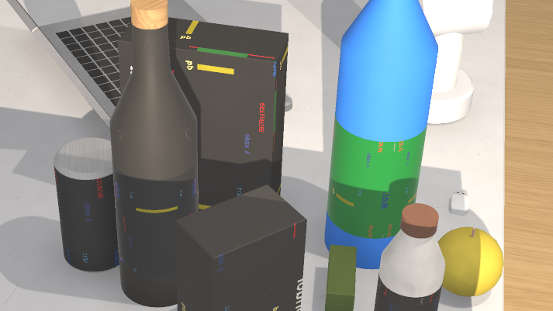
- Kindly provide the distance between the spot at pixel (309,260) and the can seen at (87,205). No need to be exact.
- approximately 232 mm
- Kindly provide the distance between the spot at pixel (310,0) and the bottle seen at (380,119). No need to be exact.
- approximately 626 mm
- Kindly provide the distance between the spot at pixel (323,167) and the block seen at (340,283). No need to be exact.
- approximately 237 mm
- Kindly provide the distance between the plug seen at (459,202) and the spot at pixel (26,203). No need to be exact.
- approximately 467 mm
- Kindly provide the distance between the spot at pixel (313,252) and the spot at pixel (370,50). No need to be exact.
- approximately 245 mm
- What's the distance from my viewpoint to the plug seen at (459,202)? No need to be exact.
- approximately 1090 mm
